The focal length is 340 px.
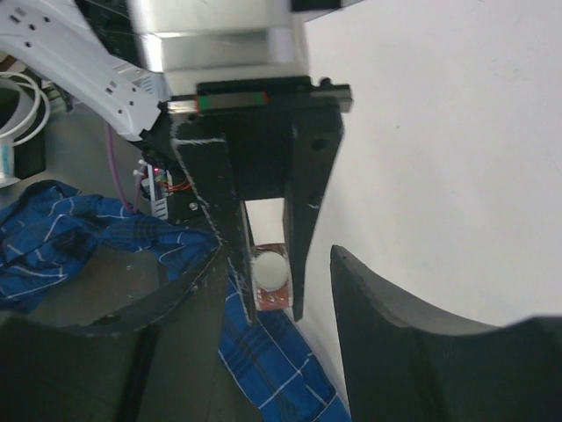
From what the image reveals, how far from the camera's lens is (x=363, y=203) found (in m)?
0.518

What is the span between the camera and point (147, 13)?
3.33 inches

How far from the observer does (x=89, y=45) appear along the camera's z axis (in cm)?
39.8

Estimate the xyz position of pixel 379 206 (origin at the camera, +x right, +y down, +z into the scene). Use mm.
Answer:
(146, -14, 511)

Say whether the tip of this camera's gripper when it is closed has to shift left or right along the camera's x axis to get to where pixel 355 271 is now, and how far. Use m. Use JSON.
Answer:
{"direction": "right", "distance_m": 0.025}

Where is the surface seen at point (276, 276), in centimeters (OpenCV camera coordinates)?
(-0.3, 2.7, 15.1)

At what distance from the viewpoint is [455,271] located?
45.6cm

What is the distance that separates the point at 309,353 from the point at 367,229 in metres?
0.192

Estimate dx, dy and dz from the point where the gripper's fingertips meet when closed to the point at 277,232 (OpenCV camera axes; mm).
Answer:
(-6, 9, 383)

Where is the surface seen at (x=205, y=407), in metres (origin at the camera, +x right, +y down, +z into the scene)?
(-0.023, 0.059, 0.104)

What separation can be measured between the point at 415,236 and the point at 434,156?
5.15 inches

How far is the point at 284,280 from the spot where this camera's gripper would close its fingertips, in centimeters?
1.7

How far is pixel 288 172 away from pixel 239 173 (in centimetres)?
2.9

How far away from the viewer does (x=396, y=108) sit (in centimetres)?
56.1

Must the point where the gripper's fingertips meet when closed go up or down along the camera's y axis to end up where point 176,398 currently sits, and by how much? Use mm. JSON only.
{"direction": "down", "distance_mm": 24}

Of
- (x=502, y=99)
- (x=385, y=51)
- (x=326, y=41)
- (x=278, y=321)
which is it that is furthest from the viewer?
(x=326, y=41)

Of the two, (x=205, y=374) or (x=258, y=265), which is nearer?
(x=205, y=374)

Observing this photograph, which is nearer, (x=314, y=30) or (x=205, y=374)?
(x=205, y=374)

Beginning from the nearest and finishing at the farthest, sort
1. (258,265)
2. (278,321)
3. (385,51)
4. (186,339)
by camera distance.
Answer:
(186,339) → (258,265) → (278,321) → (385,51)

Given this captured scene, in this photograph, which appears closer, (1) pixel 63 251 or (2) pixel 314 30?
(1) pixel 63 251

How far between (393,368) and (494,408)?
0.99 inches

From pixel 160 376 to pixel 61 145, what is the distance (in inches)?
30.84

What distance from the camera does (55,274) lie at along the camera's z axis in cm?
53.6

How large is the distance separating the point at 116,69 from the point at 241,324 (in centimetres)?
35.5

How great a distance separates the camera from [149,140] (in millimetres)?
464

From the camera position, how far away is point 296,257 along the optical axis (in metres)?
0.185

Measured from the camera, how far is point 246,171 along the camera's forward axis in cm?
18.1
